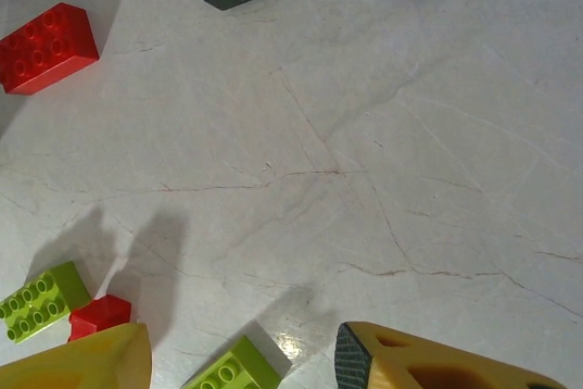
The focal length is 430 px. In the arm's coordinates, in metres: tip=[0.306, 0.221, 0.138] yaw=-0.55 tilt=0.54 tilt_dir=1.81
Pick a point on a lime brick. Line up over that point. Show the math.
Lime brick: at (240, 381)
Going straight down, the gripper lands at: (343, 235)
Gap right in the image ≈ -0.049 m
Gap up in the image ≈ -0.078 m
Image right, in the arm's axes = (cos(yaw), sin(yaw)) = (cos(-0.55), sin(-0.55)) = (0.853, -0.523)
Image up, in the arm's axes = (-sin(yaw), cos(yaw)) = (0.523, 0.853)
Move = gap right · image right + gap up · image up = -0.049 · (0.853, -0.523) + (-0.078) · (0.523, 0.853) = (-0.083, -0.041) m
Target = tip + move = (0.306, 0.221) + (-0.083, -0.041) = (0.223, 0.180) m
Length of the move = √((-0.083)² + (-0.041)²) = 0.093 m
Lined up to begin with (within 0.02 m)? 0.093 ≥ 0.02, so no
